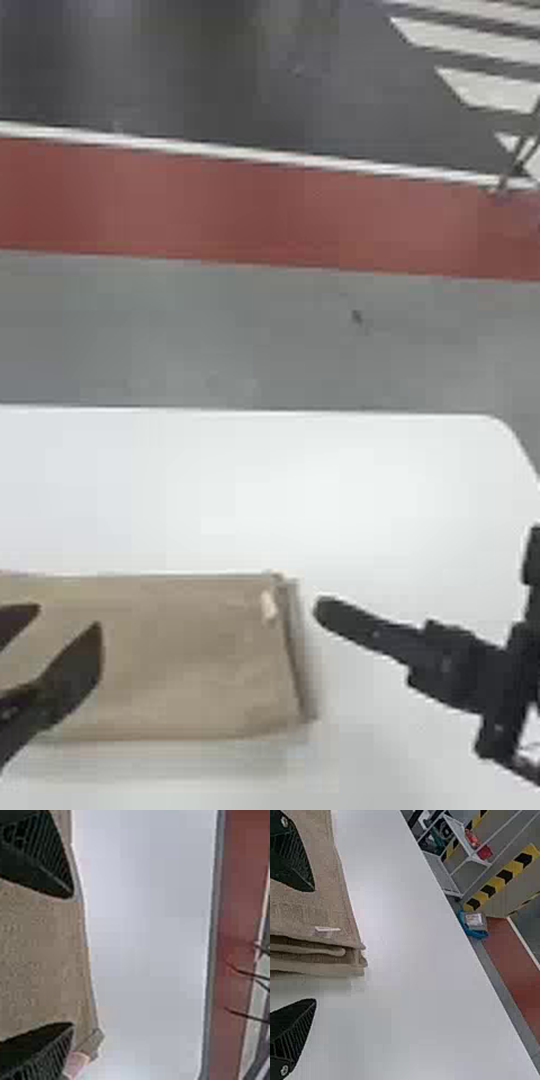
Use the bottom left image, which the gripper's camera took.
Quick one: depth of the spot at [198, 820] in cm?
49.0 cm
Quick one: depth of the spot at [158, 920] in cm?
50.0 cm
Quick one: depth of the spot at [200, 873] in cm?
53.9 cm
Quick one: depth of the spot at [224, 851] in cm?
243.1 cm
